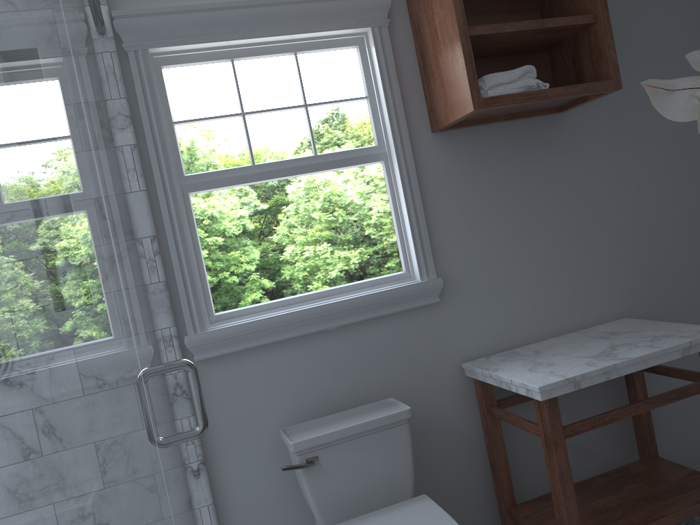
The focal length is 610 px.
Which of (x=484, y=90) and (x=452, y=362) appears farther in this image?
(x=452, y=362)

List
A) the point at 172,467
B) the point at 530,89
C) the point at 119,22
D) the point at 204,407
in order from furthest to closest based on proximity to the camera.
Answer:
the point at 530,89 > the point at 119,22 > the point at 204,407 > the point at 172,467

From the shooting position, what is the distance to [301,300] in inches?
92.2

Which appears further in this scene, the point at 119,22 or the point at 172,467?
the point at 119,22

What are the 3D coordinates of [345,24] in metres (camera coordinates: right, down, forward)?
(-0.02, -0.92, 2.34)

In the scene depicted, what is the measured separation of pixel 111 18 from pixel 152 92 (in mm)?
291

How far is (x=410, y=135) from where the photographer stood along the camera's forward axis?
244 centimetres

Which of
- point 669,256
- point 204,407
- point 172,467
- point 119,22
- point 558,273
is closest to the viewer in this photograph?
point 172,467

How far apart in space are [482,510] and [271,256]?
40.5 ft

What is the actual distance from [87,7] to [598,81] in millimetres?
1775

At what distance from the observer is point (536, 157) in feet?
8.56

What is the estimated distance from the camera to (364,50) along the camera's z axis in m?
2.46

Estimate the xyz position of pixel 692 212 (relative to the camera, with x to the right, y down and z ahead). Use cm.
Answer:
(161, -24, 285)

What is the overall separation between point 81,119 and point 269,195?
13464mm

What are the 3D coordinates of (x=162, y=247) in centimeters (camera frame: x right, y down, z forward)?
(-67, -5, 216)

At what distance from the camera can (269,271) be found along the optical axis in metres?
14.5

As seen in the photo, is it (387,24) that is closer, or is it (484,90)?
(484,90)

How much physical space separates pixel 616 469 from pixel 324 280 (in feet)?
39.8

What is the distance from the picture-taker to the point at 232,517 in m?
2.21

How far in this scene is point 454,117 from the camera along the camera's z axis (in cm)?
227

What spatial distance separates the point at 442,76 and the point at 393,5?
1.32 feet

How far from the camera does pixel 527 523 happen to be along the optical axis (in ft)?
7.55

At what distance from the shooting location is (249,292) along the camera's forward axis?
47.1 feet
